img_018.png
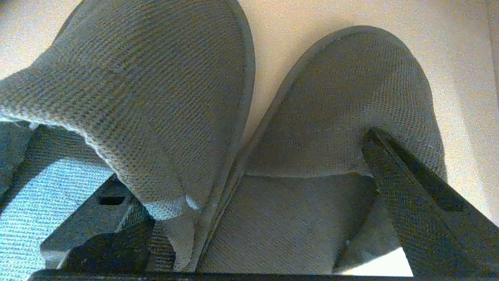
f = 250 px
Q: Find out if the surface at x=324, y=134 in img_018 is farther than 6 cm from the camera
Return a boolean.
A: True
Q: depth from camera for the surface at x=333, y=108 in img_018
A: Roughly 13.6 cm
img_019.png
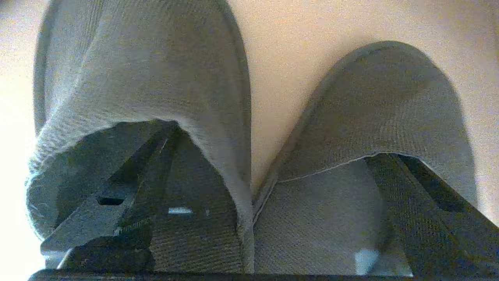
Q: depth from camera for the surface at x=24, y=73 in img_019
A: Roughly 12.8 cm
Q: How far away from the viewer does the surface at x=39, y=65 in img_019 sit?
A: Roughly 12.8 cm
